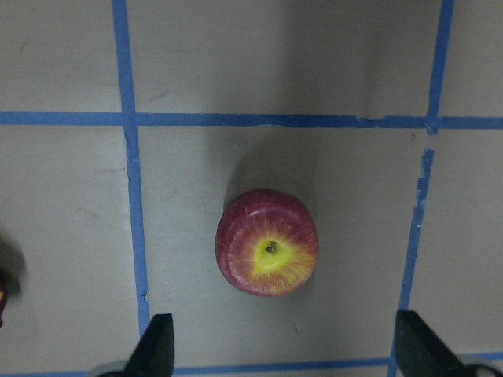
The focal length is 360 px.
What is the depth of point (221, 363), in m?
0.349
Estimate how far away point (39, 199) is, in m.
0.283
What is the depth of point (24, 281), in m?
0.304
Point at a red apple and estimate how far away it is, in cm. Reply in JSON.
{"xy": [266, 245], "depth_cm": 24.9}
